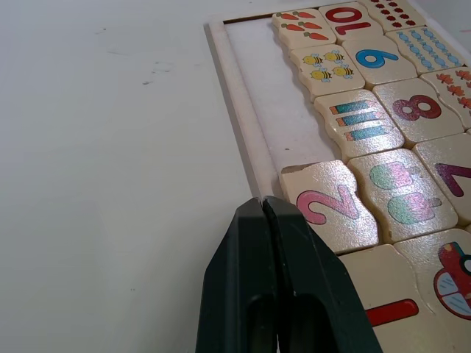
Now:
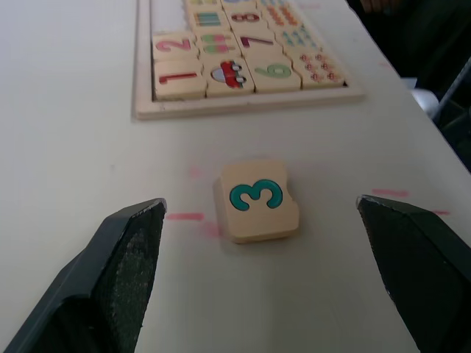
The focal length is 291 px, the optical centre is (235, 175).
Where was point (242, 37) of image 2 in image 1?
[440, 168]
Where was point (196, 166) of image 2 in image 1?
out of view
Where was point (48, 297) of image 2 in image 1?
on the gripper
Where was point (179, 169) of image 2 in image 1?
out of view
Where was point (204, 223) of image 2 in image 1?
out of view
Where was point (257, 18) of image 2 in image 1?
[436, 108]
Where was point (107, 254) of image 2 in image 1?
on the gripper
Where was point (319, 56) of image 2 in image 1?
out of view
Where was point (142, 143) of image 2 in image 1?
out of view
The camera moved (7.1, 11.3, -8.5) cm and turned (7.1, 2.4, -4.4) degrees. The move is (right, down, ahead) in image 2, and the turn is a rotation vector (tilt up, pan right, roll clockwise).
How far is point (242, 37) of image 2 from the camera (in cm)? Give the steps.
In image 1: (440, 168)
Lens distortion: small
With the camera's turn undone = (440, 168) rotated by (-7.1, -2.4, 4.4) degrees = (422, 219)
Disparity in y = 219 - 37 = 182 px
Pixels from centre = 219 - 175 = 44 px
Depth = (focal length × move down - pixels from centre × move ahead) / disparity = (291 × 11.3 - 44 × (-8.5)) / 182 = (3288.3 - (-374)) / 182 = 3662.3 / 182 = 20.1 cm
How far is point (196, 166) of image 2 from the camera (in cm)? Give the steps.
In image 1: out of view, so can't triangulate
Depth ≈ 13.6 cm
